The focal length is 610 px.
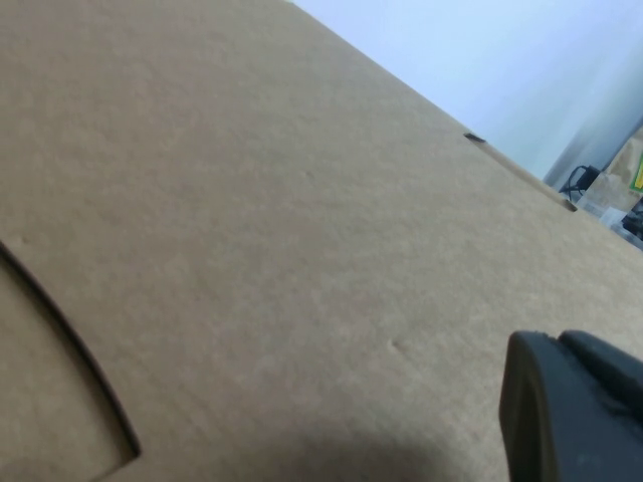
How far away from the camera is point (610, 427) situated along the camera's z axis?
3.22 inches

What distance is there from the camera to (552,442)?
0.255ft

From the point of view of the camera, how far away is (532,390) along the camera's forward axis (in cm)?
9.5

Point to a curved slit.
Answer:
(73, 340)

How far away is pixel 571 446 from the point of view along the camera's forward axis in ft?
0.252

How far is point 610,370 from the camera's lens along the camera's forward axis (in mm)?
98

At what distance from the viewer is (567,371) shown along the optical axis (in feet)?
0.319

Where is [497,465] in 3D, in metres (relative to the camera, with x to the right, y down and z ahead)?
(0.039, 0.049, 0.137)

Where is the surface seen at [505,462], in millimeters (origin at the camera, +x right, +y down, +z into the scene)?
(41, 49, 139)

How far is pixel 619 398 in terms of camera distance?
9.0 cm

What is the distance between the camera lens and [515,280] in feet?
0.692
